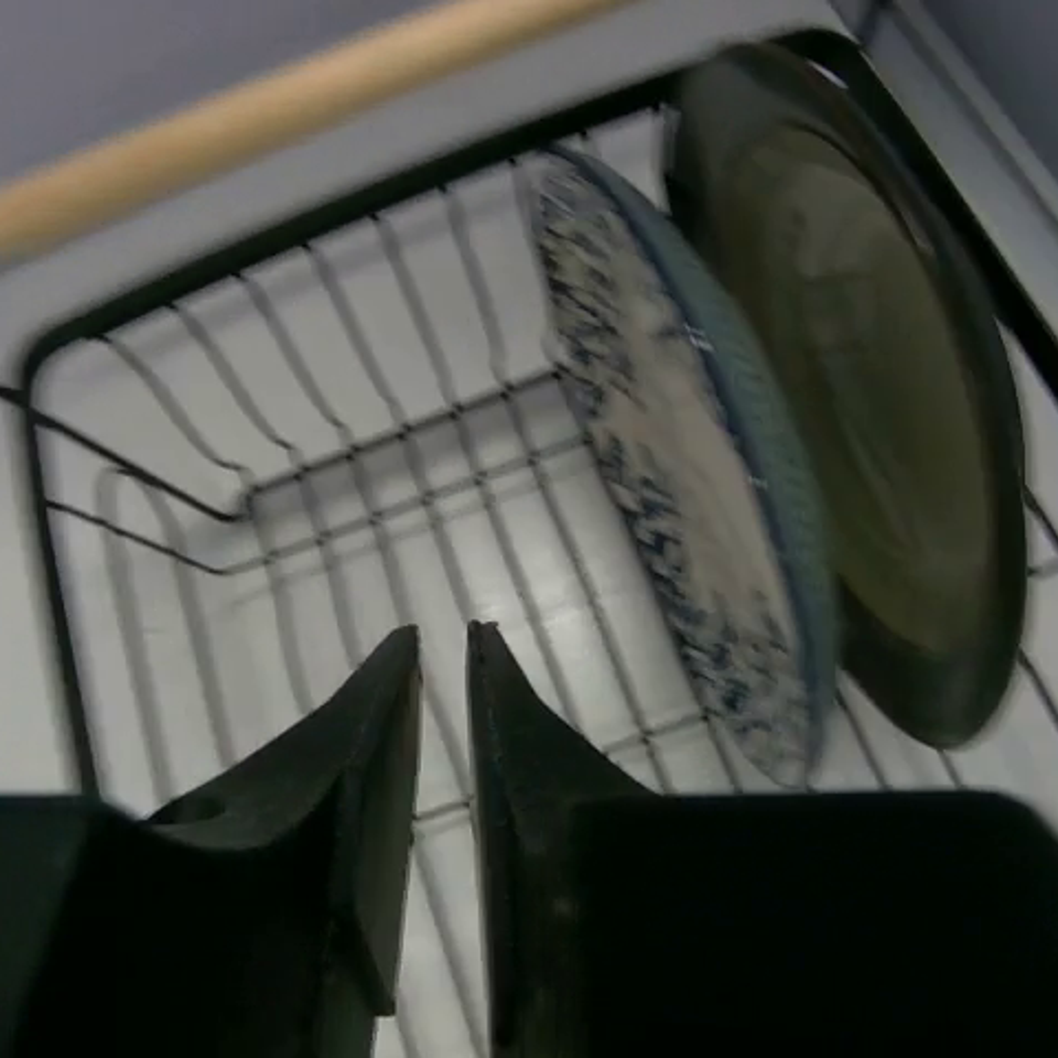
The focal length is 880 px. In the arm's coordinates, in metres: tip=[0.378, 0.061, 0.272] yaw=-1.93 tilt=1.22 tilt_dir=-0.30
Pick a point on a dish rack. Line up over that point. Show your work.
Dish rack: at (300, 446)
Going straight down, the gripper lands at: (566, 769)
Error right in the image: about -0.126 m
Error up in the image: about 0.163 m
Image right, in the arm's axes = (cos(yaw), sin(yaw)) = (cos(-1.93), sin(-1.93)) = (-0.352, -0.936)
Image up, in the arm's axes = (-sin(yaw), cos(yaw)) = (0.936, -0.352)
Move = error right * image right + error up * image up = -0.126 * (-0.352, -0.936) + 0.163 * (0.936, -0.352) = (0.197, 0.061) m
New position = tip + move = (0.378, 0.061) + (0.197, 0.061) = (0.575, 0.122) m
Distance to move = sqrt(0.197^2 + 0.061^2) = 0.206 m
Lined up to begin with (within 0.02 m)? 0.206 >= 0.02, so no
